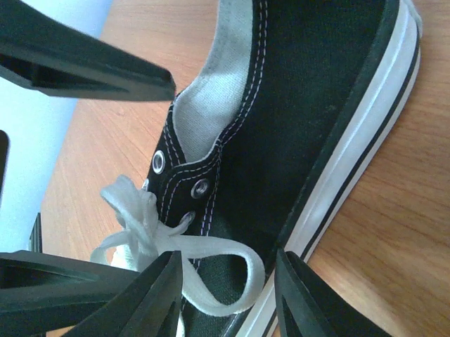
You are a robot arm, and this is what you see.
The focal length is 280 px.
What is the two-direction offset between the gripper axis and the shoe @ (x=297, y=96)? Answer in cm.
right: 2.4cm, up: 5.3cm
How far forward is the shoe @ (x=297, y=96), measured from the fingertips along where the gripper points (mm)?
27mm
